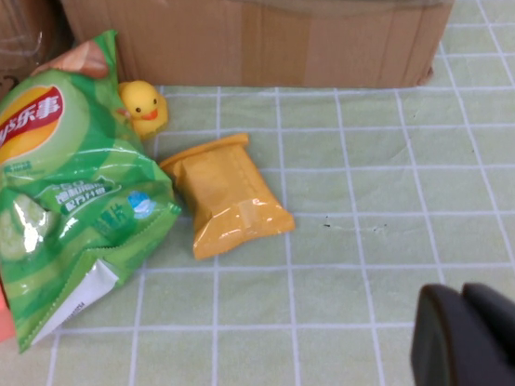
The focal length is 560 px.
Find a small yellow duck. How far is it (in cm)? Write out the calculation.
Position in the image: (146, 106)
Edges: (136, 81), (156, 133)
Span in the image = sqrt((156 - 136)^2 + (133 - 81)^2) = 56 px
Physical span ≈ 4.3 cm
Depth = focal length * physical span / span in the image = 560 * 4.3 / 56 = 43.0 cm
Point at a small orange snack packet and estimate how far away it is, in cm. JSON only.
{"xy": [234, 208], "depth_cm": 36.9}
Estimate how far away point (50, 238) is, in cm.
32.2
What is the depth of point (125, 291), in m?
0.362
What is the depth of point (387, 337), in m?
0.341
